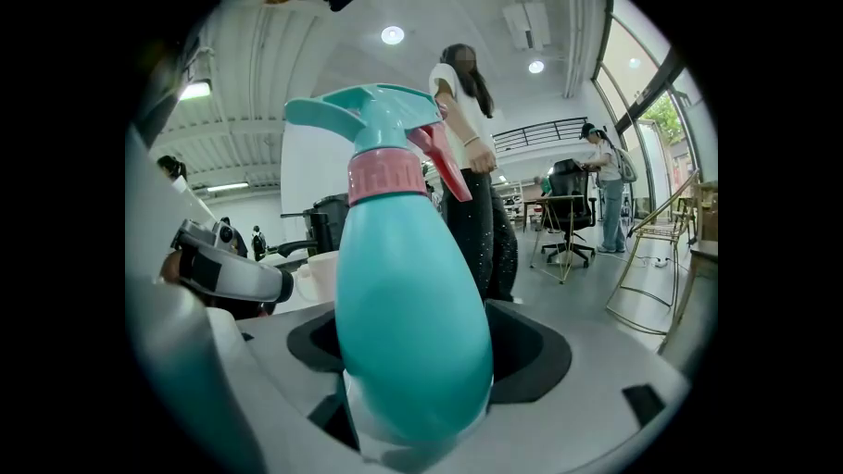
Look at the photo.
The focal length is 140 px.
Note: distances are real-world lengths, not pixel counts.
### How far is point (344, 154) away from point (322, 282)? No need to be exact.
Point (322, 282) lies at a distance from point (344, 154) of about 3.1 meters.

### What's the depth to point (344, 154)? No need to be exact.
Point (344, 154) lies at roughly 2.4 meters from the camera.

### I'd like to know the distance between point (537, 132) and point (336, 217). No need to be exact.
Point (336, 217) lies at a distance from point (537, 132) of about 6.6 meters.

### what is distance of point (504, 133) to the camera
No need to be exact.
As far as I can tell, point (504, 133) is 4.3 meters from the camera.

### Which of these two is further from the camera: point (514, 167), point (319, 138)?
In this photo, of point (514, 167) and point (319, 138), the more distant one is point (514, 167).

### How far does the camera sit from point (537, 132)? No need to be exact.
Point (537, 132) sits 3.5 meters from the camera.

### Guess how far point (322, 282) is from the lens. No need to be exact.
From the lens, point (322, 282) is about 0.2 meters away.

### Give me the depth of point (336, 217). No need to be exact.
In this image, the depth of point (336, 217) is roughly 1.4 meters.

